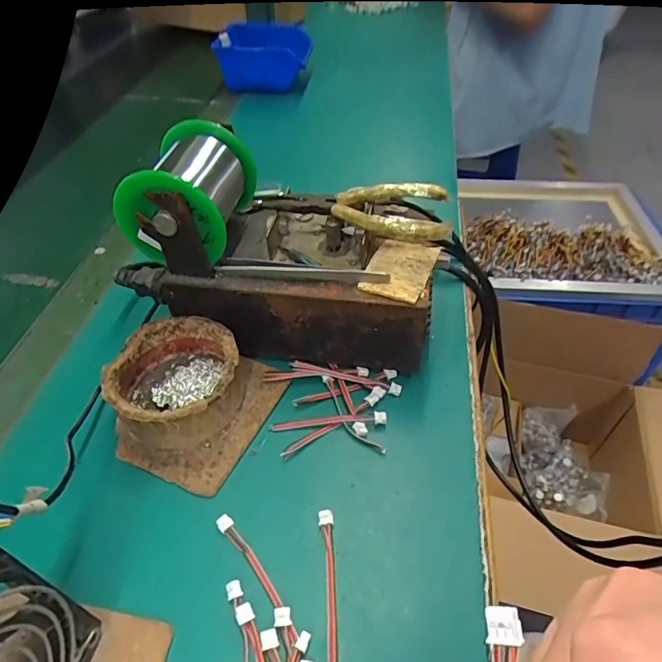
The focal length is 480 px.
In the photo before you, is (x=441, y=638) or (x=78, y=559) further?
(x=78, y=559)

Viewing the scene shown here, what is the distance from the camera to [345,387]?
33.6 cm

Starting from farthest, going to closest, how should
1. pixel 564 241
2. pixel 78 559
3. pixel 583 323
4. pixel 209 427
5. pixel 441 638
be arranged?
1. pixel 564 241
2. pixel 583 323
3. pixel 209 427
4. pixel 78 559
5. pixel 441 638

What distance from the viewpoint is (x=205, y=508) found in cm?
28.1

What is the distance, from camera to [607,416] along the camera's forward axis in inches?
41.71

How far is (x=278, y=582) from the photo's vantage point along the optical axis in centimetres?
25.3

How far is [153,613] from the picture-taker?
24.4cm

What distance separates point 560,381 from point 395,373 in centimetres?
82.6

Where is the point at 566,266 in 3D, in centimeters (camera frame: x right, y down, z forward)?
(49.2, -13.5, 101.0)

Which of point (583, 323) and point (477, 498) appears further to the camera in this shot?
point (583, 323)

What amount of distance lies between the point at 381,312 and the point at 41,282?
12.68 inches

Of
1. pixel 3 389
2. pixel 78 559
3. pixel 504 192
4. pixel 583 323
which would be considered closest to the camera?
pixel 78 559

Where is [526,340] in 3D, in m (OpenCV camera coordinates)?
(0.398, 0.020, 0.985)

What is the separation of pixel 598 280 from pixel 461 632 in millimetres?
931

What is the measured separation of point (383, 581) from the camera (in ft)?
0.84

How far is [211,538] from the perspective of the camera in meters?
0.27

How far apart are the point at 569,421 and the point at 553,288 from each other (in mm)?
324

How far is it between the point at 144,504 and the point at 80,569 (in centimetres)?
4.4

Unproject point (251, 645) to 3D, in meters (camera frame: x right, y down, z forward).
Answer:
(-0.038, 0.151, 0.233)

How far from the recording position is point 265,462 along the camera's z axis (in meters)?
0.30

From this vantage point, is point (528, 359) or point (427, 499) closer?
point (427, 499)

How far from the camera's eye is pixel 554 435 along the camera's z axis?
1079 mm

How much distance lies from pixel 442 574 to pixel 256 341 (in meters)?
0.19
